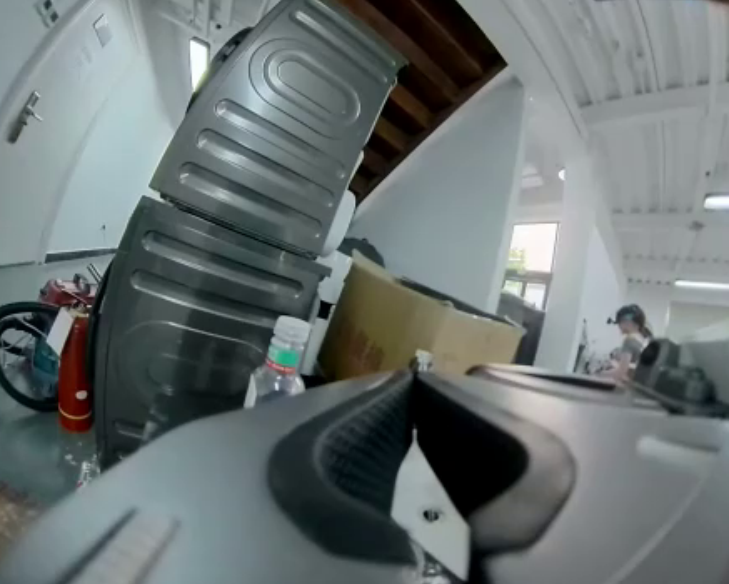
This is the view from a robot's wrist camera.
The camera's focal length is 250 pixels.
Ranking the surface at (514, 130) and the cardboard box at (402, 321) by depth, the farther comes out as the surface at (514, 130).
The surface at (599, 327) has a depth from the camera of 4.074m.
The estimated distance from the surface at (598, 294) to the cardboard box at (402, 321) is 5.703m.
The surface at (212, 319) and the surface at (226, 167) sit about 0.374m from each other.
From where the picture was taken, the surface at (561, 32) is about 0.734m away.
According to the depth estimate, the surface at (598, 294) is 3.951m from the camera.
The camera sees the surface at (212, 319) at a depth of 0.609m.
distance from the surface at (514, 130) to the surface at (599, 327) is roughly 5.395m
